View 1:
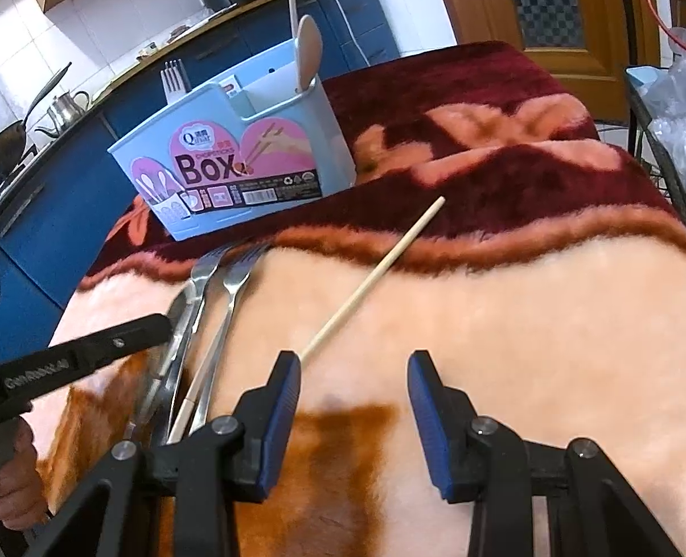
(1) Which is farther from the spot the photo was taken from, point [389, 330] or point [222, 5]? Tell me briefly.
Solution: The farther one is point [222, 5].
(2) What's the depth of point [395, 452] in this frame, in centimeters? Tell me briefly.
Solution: Roughly 11.5 cm.
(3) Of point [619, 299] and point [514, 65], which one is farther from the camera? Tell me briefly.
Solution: That's point [514, 65].
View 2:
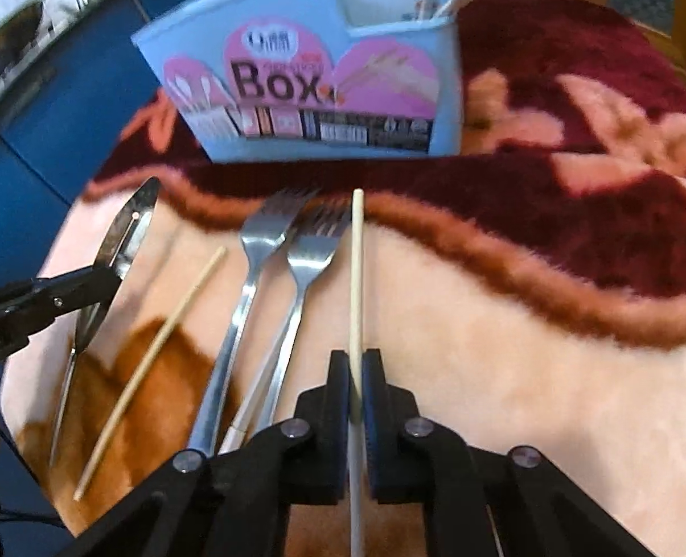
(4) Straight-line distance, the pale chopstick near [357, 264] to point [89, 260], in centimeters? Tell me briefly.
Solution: About 23.7 cm apart.
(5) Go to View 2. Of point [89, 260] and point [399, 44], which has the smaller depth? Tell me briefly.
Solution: Closer: point [399, 44]
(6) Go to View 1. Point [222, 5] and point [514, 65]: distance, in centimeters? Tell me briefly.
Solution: ~116.6 cm
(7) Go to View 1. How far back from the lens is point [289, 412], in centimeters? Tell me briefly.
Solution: I'd estimate 10.1 cm.
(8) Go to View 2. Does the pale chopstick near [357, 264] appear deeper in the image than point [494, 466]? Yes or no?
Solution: Yes
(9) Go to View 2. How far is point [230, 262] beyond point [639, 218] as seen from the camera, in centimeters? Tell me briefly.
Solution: It's 5.9 cm deeper.
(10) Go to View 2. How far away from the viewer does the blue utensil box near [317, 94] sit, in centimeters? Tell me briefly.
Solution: Roughly 16.1 cm from the viewpoint.
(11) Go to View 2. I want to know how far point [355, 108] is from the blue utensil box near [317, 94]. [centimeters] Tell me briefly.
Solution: That's roughly 2.1 cm.
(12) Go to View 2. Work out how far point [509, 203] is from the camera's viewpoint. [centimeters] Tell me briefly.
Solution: 14.7 cm or so.
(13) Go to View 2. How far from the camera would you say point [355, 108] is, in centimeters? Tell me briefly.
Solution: Looks like 16.3 cm.
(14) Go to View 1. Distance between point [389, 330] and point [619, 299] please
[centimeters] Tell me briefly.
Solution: Close to 10.3 cm.
